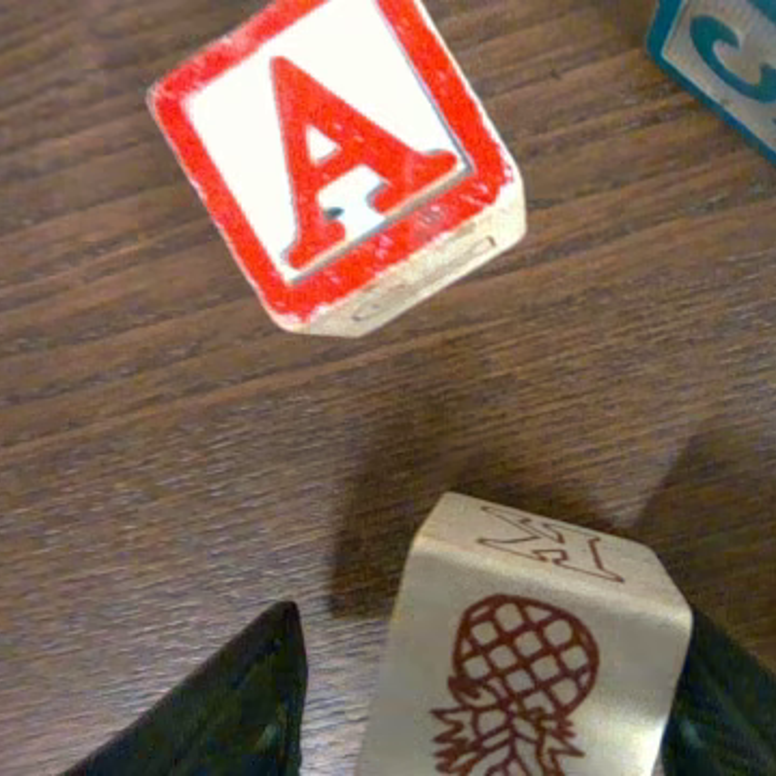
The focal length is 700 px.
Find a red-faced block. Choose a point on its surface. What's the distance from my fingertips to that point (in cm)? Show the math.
Where the fingertips would meet: pixel (476, 638), depth ≈ 9.5 cm
Red-faced block: pixel (326, 128), depth ≈ 7.4 cm
Forward = object depth - fingertip depth = 7.4 - 9.5 = -2.1 cm
Right of the fingertips ≈ -1.6 cm
Down from the fingertips ≈ -6.2 cm
Distance = √(forward² + right² + down²) = √((-2.1)² + (-1.6)² + (-6.2)²) = 6.7 cm
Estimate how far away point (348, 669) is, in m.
0.11
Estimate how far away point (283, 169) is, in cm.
7.5
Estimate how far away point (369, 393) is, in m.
0.11
